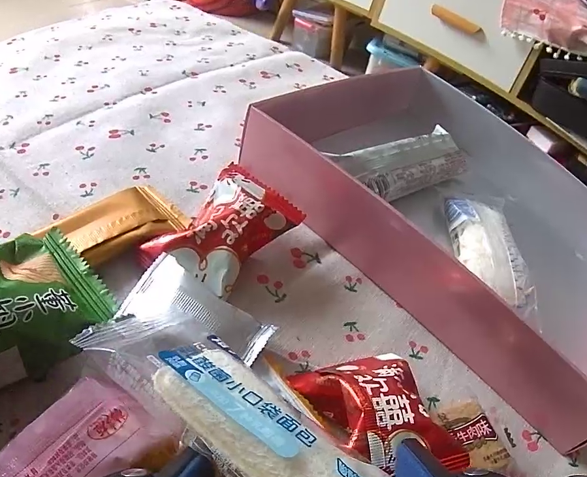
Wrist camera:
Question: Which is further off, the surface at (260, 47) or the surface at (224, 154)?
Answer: The surface at (260, 47), I'd say.

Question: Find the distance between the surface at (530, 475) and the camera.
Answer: Approximately 19.1 cm.

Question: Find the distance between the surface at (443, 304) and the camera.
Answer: Looks like 22.6 cm.

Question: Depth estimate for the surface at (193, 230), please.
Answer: 21.8 cm.

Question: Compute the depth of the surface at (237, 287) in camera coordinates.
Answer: 22.7 cm.

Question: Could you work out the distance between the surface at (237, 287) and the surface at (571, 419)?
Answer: 17.4 cm or so.

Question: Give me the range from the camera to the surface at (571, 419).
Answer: Around 19.4 cm.

